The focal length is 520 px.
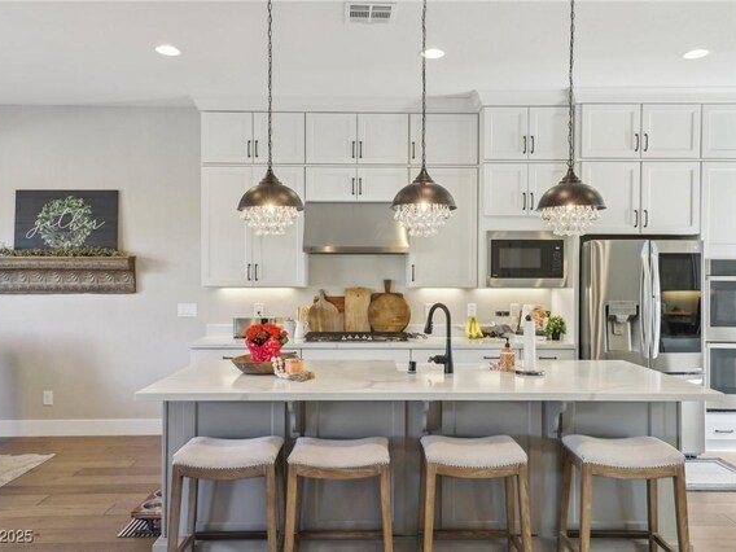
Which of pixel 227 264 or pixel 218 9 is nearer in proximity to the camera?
pixel 218 9

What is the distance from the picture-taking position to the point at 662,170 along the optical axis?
4216 millimetres

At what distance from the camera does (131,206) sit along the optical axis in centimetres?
482

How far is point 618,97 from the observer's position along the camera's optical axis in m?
4.21

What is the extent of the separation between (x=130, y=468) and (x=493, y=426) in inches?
112

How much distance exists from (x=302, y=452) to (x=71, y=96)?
3.96 meters

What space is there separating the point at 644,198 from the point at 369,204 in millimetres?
2258

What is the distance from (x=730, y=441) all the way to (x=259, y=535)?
12.6 feet

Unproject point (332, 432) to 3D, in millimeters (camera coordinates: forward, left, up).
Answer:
(2606, 177, -778)

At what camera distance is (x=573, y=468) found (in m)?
2.56

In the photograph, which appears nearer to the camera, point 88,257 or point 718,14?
point 718,14

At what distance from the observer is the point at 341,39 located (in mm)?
3360

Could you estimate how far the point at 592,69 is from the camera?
3825 millimetres

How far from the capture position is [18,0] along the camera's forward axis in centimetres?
291

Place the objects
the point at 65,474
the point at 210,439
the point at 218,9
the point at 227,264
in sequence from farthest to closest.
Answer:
the point at 227,264
the point at 65,474
the point at 218,9
the point at 210,439

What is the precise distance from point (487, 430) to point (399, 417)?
1.47ft

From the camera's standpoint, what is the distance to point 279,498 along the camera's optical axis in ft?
8.15

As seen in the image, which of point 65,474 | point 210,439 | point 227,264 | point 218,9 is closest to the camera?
point 210,439

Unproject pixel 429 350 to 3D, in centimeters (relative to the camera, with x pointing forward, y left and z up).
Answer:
(422, -50, -60)

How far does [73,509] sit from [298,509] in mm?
1741

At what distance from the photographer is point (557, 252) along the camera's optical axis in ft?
14.2

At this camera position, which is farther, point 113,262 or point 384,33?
point 113,262

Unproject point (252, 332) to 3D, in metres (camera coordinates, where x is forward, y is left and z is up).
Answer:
(2.73, 0.60, -0.29)
